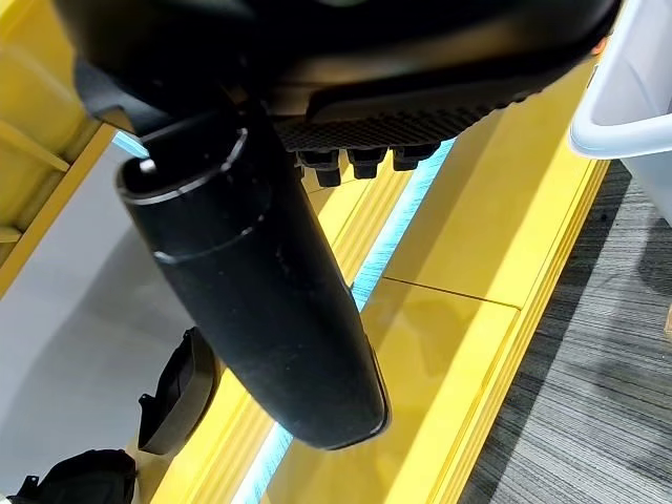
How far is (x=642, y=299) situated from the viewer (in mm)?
624

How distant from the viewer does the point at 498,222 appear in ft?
2.439

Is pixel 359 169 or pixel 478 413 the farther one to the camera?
pixel 478 413

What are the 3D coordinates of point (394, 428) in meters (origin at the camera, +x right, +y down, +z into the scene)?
(0.126, 0.357, 0.675)

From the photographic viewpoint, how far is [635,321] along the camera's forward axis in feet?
2.016

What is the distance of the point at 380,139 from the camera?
0.078 metres

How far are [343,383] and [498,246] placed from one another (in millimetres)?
718

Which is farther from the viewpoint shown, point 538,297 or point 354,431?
point 538,297

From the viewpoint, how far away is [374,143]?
0.080 meters

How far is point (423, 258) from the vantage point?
87.9 cm

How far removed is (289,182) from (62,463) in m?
0.667

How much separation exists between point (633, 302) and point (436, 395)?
1.426 feet

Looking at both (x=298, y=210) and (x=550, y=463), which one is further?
(x=550, y=463)

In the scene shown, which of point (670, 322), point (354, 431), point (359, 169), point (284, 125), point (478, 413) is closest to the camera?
point (284, 125)

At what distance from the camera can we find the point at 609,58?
38.9 centimetres

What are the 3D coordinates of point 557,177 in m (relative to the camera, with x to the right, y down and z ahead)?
(0.474, -0.176, 0.680)

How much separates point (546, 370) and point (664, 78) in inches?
21.98

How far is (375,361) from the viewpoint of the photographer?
0.356ft

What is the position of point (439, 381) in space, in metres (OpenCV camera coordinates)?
(0.214, 0.247, 0.649)

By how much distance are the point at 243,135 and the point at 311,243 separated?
27mm

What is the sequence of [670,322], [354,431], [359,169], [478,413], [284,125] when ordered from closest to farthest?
1. [284,125]
2. [354,431]
3. [359,169]
4. [670,322]
5. [478,413]

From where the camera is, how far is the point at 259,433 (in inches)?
15.67

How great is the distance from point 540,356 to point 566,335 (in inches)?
2.81
